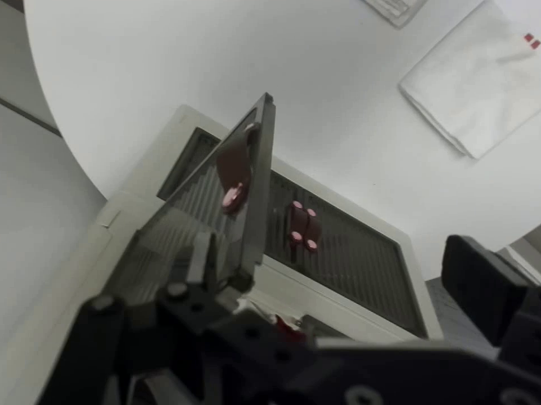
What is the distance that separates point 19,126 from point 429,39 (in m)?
0.81

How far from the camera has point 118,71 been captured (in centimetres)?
64.6

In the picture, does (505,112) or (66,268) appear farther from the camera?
(505,112)

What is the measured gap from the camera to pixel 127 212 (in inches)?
16.27

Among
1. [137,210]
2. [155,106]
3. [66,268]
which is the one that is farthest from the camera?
[155,106]

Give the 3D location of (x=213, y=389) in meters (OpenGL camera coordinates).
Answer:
(-0.014, -0.045, -0.099)

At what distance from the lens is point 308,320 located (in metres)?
0.45

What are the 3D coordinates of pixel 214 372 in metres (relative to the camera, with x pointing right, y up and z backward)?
(-0.013, -0.040, -0.096)

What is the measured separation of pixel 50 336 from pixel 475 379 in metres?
0.29

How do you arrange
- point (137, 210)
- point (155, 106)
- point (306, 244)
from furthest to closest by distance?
point (155, 106) → point (306, 244) → point (137, 210)

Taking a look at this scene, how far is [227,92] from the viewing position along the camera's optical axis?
25.47 inches

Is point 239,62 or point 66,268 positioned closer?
point 66,268

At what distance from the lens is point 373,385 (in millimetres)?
77

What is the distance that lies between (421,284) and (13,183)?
0.74 metres

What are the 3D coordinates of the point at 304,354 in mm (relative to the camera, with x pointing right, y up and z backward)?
(7, -32, -87)

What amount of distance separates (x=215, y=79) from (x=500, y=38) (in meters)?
0.40

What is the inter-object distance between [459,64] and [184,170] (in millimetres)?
403

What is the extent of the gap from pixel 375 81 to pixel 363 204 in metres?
0.21

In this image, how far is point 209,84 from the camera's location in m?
0.64

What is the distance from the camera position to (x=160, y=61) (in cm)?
63.2

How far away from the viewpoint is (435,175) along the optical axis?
2.256 ft

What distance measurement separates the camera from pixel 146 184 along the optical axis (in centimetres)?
46.3

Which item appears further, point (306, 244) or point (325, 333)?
point (306, 244)
